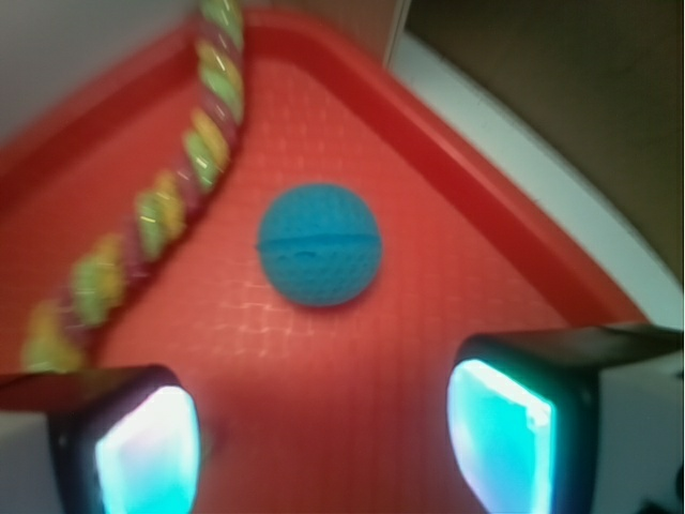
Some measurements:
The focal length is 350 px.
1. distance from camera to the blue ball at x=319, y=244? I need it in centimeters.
approximately 10.0 cm
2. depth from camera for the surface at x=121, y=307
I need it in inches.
approximately 5.1 in
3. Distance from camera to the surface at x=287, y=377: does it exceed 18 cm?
nope
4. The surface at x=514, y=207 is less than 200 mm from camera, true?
yep
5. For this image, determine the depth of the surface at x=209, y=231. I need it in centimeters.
approximately 14.0 cm
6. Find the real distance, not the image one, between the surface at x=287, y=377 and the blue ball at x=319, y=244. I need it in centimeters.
approximately 5.5 cm
